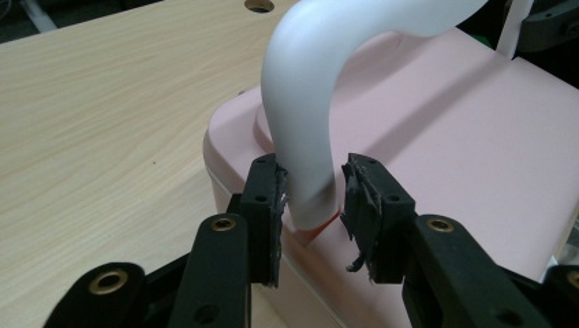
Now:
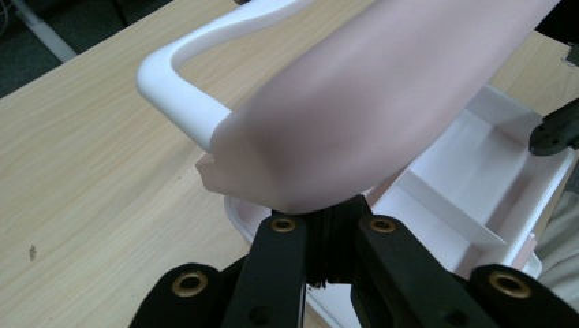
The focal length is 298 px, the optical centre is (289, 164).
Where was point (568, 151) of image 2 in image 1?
moved
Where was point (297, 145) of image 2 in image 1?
moved
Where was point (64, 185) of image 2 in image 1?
[16, 151]
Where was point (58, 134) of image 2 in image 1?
[24, 97]
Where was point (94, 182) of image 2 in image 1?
[54, 153]
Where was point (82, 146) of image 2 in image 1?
[49, 114]
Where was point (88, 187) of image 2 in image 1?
[44, 158]
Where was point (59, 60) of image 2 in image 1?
hidden
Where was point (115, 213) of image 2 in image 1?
[69, 191]
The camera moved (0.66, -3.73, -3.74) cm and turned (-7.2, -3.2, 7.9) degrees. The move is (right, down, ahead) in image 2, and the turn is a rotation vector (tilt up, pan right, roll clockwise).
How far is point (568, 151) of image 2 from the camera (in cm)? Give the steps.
In image 1: it moved, so can't triangulate
Estimated depth ~ 20.4 cm
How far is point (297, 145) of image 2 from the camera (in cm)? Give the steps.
In image 1: it moved, so can't triangulate
Estimated depth ~ 7.2 cm
